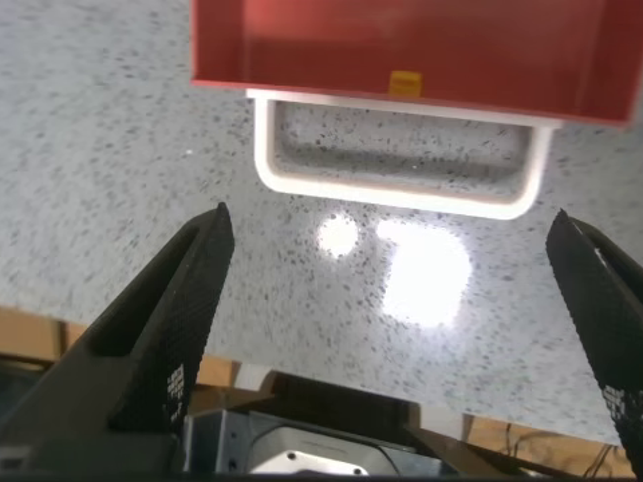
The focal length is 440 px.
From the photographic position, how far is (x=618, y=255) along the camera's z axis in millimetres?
94

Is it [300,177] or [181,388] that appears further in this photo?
[300,177]

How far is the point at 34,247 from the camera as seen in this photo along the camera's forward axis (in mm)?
333

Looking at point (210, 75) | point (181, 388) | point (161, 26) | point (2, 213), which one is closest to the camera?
point (181, 388)

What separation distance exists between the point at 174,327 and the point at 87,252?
0.28 m

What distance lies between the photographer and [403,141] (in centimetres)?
25.6

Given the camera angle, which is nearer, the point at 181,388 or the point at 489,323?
the point at 181,388

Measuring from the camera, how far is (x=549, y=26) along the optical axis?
22.1 centimetres

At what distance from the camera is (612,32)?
7.69 inches

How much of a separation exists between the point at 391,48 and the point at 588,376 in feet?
0.81

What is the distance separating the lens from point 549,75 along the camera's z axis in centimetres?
22.7

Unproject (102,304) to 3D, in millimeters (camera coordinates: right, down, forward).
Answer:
(-162, 48, 337)

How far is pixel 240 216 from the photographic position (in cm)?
29.2

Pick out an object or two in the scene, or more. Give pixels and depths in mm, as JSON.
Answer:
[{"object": "handle", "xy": [401, 188], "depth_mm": 231}]

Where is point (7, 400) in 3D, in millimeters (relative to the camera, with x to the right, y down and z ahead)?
(-282, 145, 413)

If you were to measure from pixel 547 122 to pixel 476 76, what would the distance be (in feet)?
0.20

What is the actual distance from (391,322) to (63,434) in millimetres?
246

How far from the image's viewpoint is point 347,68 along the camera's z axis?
24.9 centimetres
